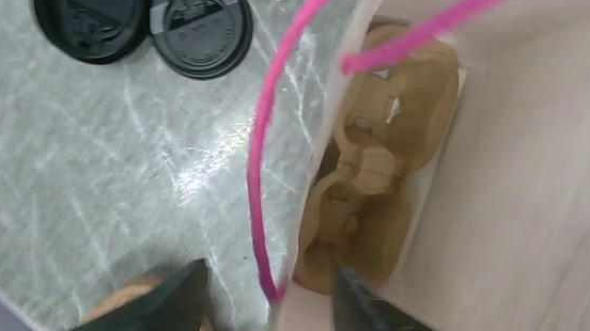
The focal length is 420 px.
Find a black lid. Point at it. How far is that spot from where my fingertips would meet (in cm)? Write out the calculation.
Where the fingertips would meet: pixel (268, 272), depth: about 14.9 cm
Black lid: pixel (202, 22), depth: about 34.9 cm
Ahead = object depth - fingertip depth = 34.9 - 14.9 = 20.0 cm
Right of the fingertips: about -6.3 cm
Down from the fingertips: about -18.6 cm
Straight-line distance = sqrt(ahead^2 + right^2 + down^2) = sqrt(20.0^2 + (-6.3)^2 + (-18.6)^2) = 28.0 cm
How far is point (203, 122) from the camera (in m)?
0.381
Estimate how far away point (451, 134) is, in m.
0.342
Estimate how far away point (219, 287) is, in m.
0.415
